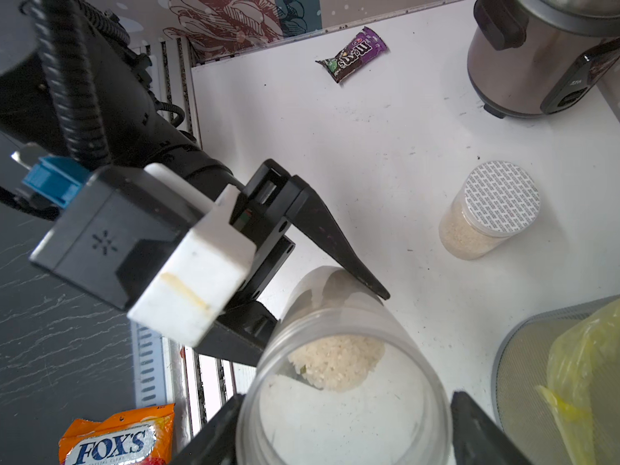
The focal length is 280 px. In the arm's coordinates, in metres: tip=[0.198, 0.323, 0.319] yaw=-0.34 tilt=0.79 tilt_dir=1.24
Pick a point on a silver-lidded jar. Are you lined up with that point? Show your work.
Silver-lidded jar: pixel (500, 197)
Going straight down, the gripper lands at: (355, 363)
Error right in the image ≈ 0.164 m
Error up in the image ≈ 0.170 m
Image right, in the arm's axes = (cos(yaw), sin(yaw)) = (cos(-0.34), sin(-0.34)) = (0.943, -0.333)
Image up, in the arm's axes = (-sin(yaw), cos(yaw)) = (0.333, 0.943)
Move = error right · image right + error up · image up = 0.164 · (0.943, -0.333) + 0.170 · (0.333, 0.943) = (0.211, 0.106) m
New position = tip + move = (0.198, 0.323) + (0.211, 0.106) = (0.409, 0.429) m
Length of the move = √(0.211² + 0.106²) = 0.236 m
Lined up (within 0.02 m)? 0.236 ≥ 0.02, so no
